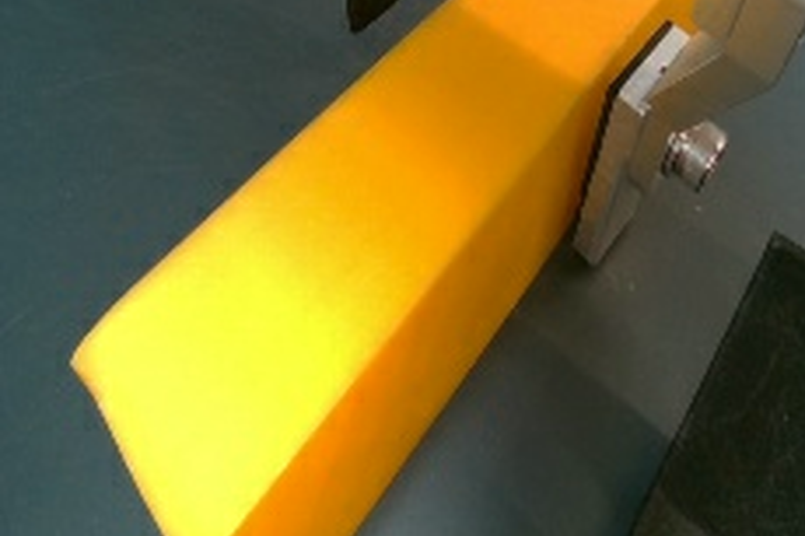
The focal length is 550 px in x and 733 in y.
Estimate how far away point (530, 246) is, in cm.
11.8
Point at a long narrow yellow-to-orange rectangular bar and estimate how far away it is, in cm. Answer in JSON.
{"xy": [271, 376], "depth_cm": 8.0}
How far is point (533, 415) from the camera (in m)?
0.12
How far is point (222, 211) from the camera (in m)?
0.10
